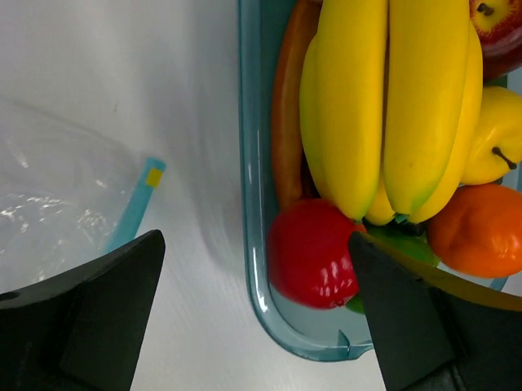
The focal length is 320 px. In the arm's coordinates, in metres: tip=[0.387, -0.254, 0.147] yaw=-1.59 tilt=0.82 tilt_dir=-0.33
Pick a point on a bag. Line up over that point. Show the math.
Bag: at (57, 195)
Where the gripper would land: (210, 206)
Error right in the image ≈ -0.116 m
Error up in the image ≈ 0.011 m
Image right, in the arm's axes = (cos(yaw), sin(yaw)) = (cos(-1.59), sin(-1.59)) = (-0.019, -1.000)
Image up, in the arm's axes = (-sin(yaw), cos(yaw)) = (1.000, -0.019)
Move = error right * image right + error up * image up = -0.116 * (-0.019, -1.000) + 0.011 * (1.000, -0.019) = (0.013, 0.116) m
Target = tip + move = (0.387, -0.254) + (0.013, 0.116) = (0.400, -0.138) m
Length of the move = sqrt(0.013^2 + 0.116^2) = 0.117 m
Lined up already (within 0.02 m)? 0.117 >= 0.02, so no
